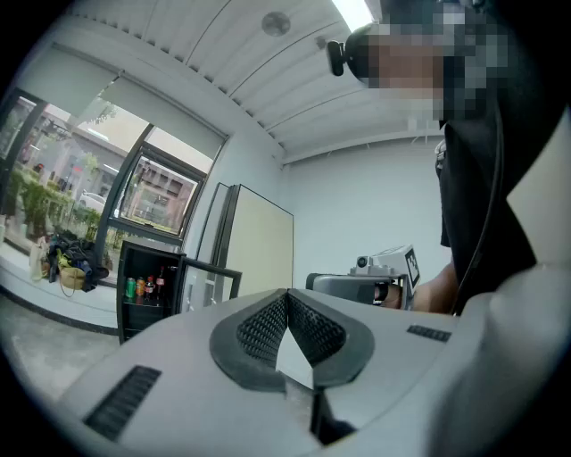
Query: Range to the point at (179, 201)? Tell me briefly.
Result: Estimated at 4.5 feet.
Query: What is the Euclidean distance between the point at (243, 186) and the point at (296, 186)? Tell me briefly.
Result: About 3.2 feet apart.
Query: does the point at (398, 256) sit closer to the lens than the point at (377, 131) does
Result: yes
Query: What's the distance to the point at (243, 186) from the camera position? Tell me briefly.
Result: Somewhere near 4.2 feet.
Query: What distance separates the point at (325, 139) from the camera? Tell me briefly.
Result: Roughly 5.7 feet from the viewpoint.
Query: how far is it the point at (377, 131) to the point at (205, 222)
Tell me briefly.
Result: Close to 7.5 feet.
Query: Calculate the distance from the point at (179, 201) to the point at (325, 139). Answer in a sentence.
Result: That's roughly 7.0 feet.
Query: distance from camera to the point at (205, 222)? Answer in a sentence.
Result: Its depth is about 4.1 feet.
